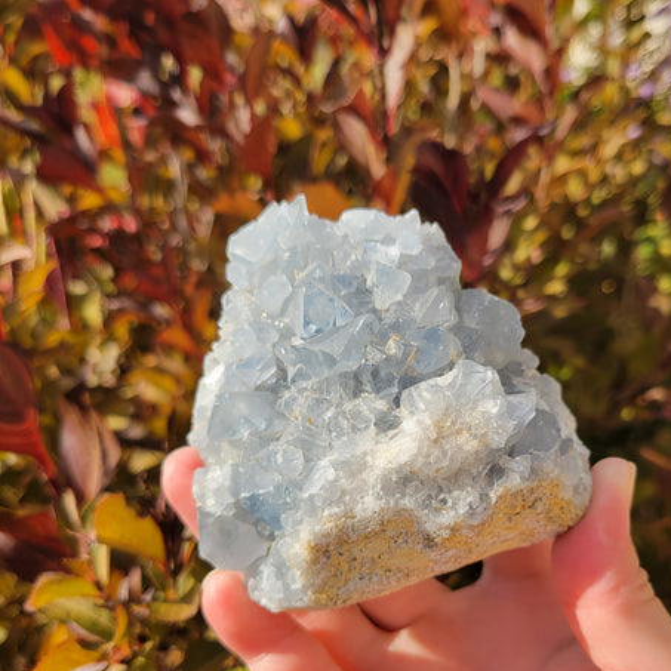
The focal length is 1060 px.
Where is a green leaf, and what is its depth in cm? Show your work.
Location: (83, 615)
Endpoints: (45, 603), (114, 625)
Apparent size = √((114 − 45)² + (625 − 603)²) = 72 px
Physical size ≈ 2.7 cm
Depth = focal length × physical size / apparent size = 1060 × 2.7 / 72 = 39.8 cm
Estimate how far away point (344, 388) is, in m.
0.360
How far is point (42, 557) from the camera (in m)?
0.407
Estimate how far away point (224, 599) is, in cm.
38.2
